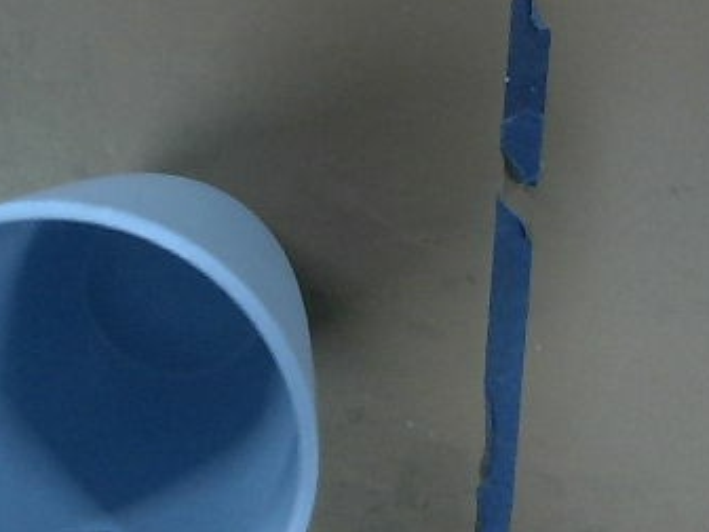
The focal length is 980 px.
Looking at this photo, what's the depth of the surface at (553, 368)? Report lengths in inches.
10.0 inches
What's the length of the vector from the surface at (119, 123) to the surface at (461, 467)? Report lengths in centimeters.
12.5 centimeters
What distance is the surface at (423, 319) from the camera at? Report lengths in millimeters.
250 millimeters
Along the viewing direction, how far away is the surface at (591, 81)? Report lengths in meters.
0.236 meters
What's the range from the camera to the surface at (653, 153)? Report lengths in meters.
0.240 meters
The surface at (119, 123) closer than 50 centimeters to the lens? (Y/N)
Y
